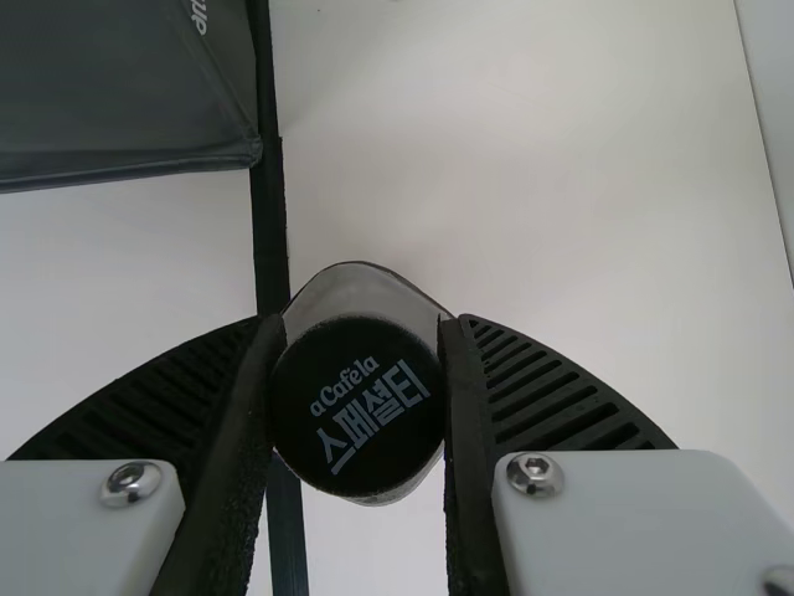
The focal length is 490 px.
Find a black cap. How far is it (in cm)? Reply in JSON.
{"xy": [356, 388], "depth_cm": 9.9}
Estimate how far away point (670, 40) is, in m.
0.314
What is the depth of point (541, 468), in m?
0.065
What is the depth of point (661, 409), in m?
0.278
